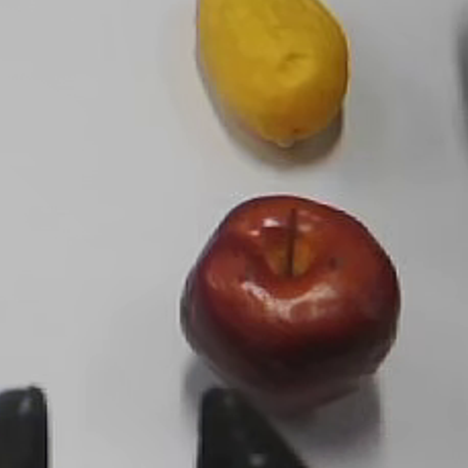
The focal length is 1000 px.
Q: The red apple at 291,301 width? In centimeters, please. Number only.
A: 6.7
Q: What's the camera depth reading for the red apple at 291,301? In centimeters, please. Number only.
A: 32.0
